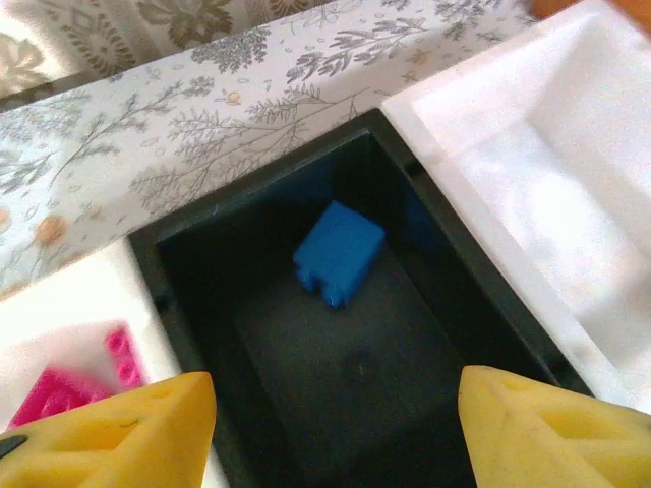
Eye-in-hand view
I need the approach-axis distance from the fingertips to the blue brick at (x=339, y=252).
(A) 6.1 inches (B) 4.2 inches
(B)
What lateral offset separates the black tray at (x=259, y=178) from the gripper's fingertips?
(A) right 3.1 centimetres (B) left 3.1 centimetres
(B)
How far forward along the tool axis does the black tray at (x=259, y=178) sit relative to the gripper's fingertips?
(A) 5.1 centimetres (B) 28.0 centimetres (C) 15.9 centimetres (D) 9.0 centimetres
(D)
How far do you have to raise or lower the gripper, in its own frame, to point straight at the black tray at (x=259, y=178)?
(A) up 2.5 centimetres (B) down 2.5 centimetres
(A)
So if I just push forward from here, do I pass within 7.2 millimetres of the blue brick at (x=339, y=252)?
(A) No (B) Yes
(A)
